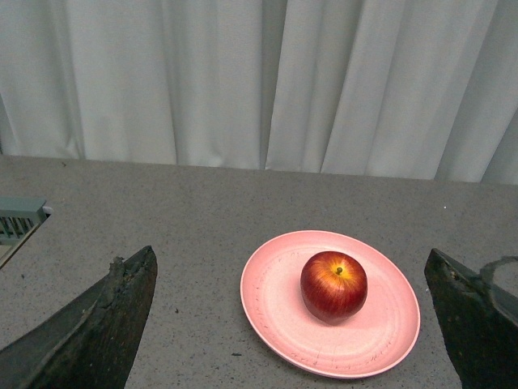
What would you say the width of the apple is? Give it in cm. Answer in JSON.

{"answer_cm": 7.8}

